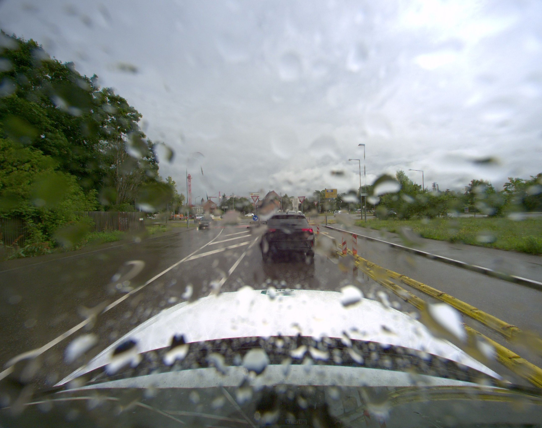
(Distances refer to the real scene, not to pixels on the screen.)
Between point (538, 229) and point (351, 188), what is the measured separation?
14839 mm

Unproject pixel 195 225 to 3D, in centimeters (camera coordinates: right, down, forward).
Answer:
(-1305, 199, 3321)

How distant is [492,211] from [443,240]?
21.4 m

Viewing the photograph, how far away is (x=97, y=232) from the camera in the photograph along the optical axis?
13.2 metres

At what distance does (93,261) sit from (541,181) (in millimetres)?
72769

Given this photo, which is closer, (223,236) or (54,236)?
(54,236)

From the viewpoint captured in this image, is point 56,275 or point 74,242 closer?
point 56,275

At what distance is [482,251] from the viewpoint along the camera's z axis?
659 centimetres

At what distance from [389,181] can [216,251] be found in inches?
946

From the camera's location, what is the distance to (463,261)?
18.5ft

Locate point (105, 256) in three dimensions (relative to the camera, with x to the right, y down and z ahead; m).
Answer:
(-10.73, 2.73, 12.87)

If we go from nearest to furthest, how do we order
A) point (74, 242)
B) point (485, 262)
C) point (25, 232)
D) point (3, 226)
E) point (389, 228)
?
point (485, 262) < point (3, 226) < point (25, 232) < point (74, 242) < point (389, 228)

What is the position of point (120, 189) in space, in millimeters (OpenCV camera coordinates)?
(-12814, -1887, 16804)

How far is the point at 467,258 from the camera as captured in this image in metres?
5.88

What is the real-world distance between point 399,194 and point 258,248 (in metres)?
23.1

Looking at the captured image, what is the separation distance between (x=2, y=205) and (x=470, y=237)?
18.9 meters

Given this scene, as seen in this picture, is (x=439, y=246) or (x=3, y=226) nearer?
(x=439, y=246)

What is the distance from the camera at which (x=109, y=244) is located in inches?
490

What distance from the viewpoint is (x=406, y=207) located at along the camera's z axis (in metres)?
22.8

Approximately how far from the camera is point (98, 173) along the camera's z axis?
51.5ft

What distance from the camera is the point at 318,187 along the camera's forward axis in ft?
68.9

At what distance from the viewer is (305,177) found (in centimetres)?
2111

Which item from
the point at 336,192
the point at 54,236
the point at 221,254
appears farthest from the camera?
the point at 336,192
